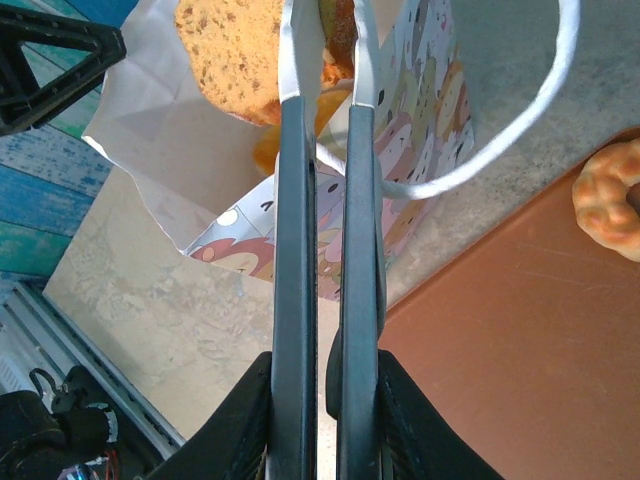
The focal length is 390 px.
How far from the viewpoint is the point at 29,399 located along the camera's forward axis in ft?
1.359

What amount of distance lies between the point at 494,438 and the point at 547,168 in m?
0.248

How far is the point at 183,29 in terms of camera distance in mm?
207

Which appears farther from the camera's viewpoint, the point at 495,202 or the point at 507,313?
the point at 495,202

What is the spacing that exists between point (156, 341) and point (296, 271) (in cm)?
48.6

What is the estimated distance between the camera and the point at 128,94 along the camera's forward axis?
0.242m

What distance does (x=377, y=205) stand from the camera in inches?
3.74

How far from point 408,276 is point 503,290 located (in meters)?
0.088

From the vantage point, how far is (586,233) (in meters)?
0.338

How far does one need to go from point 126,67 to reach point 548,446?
0.415 m

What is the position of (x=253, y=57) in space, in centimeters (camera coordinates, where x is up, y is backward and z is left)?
(8.7, -18.7, 3.2)

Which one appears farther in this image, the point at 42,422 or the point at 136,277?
the point at 136,277

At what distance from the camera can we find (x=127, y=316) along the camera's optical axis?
20.96 inches

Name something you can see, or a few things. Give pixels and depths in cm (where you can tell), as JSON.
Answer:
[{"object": "brown tray", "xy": [520, 350], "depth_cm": 33.7}, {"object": "ring pastry", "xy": [610, 200]}, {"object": "thin slit", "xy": [330, 40], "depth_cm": 14.9}]

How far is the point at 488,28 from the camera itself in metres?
0.424

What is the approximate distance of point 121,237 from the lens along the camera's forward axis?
574 mm

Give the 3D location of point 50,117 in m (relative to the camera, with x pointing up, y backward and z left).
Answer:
(0.072, -0.232, 0.161)

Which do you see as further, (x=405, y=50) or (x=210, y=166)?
(x=210, y=166)
